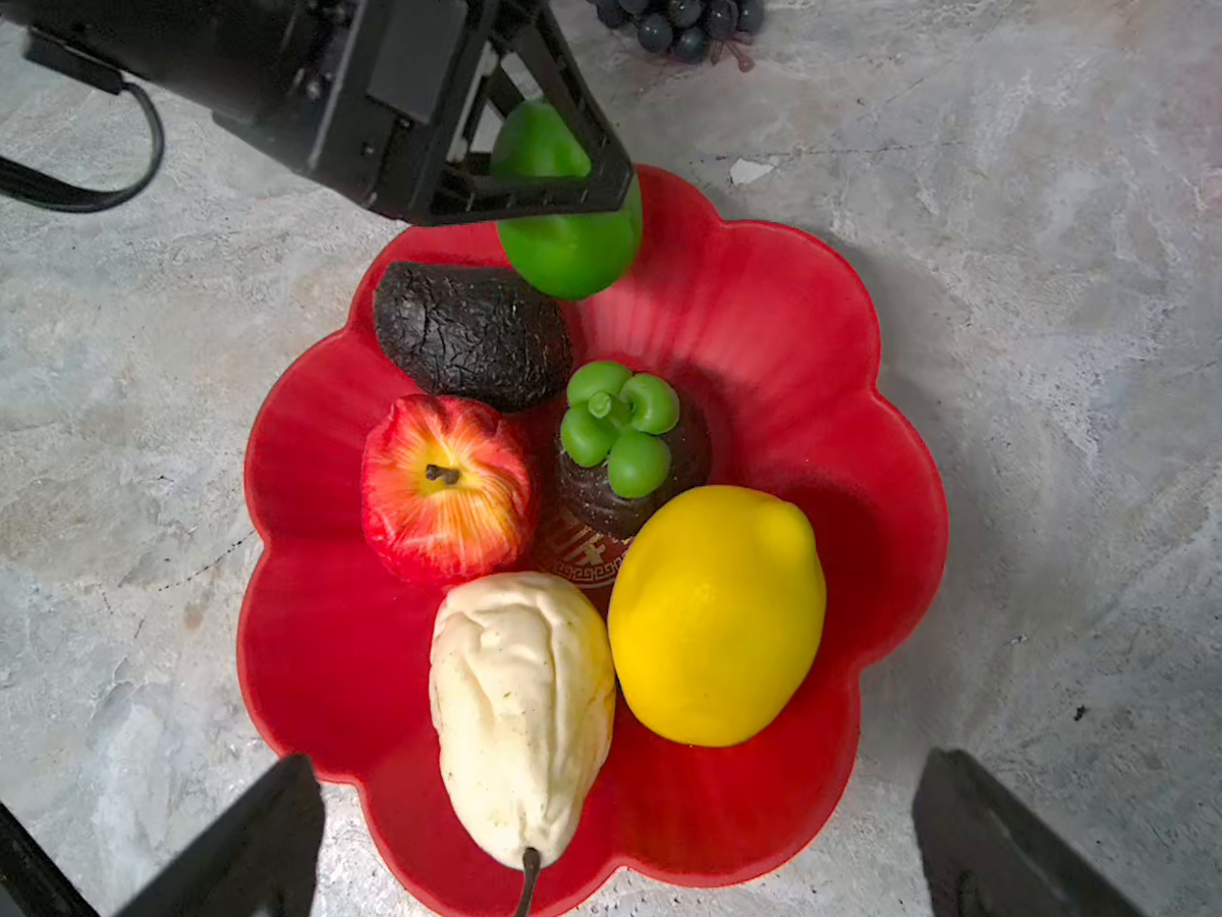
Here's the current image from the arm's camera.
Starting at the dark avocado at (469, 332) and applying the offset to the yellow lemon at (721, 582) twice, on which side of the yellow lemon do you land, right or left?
right
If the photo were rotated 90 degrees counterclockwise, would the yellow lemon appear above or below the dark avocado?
above
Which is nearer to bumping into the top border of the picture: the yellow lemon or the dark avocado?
the dark avocado
